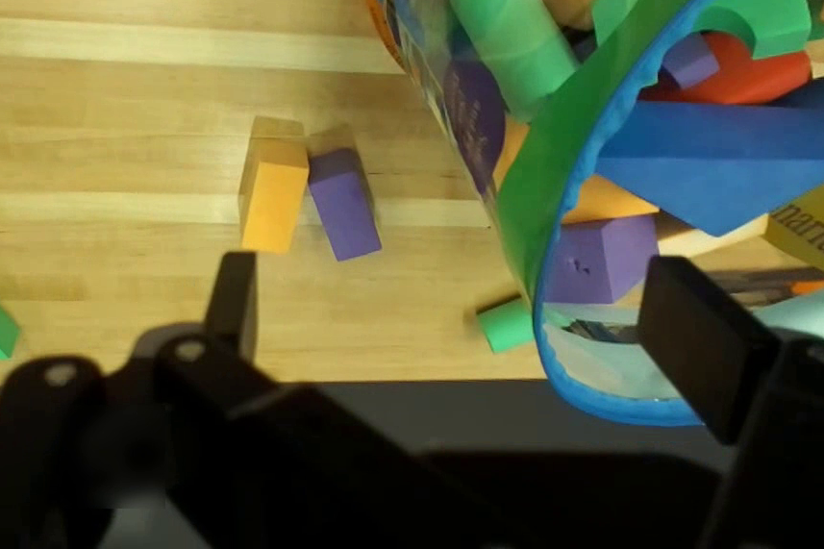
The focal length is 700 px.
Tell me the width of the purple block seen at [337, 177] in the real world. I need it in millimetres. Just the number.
38
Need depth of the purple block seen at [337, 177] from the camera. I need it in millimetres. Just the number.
516
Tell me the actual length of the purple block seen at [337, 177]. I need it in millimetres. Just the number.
82
